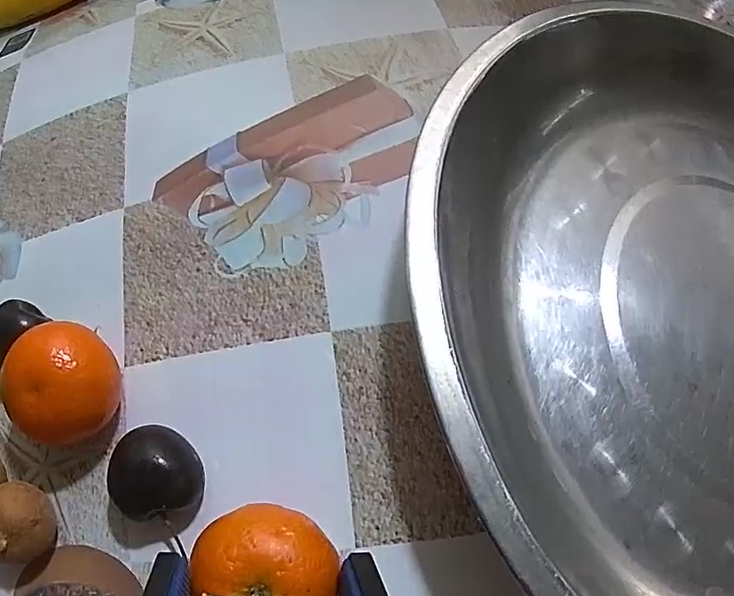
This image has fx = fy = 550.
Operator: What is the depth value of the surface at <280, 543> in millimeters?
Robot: 108
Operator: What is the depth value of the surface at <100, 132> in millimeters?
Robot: 200
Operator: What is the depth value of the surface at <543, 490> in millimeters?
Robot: 127
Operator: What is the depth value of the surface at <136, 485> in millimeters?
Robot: 127
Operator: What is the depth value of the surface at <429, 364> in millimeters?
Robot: 120
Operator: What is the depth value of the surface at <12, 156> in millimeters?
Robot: 203
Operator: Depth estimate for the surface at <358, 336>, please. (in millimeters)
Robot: 158
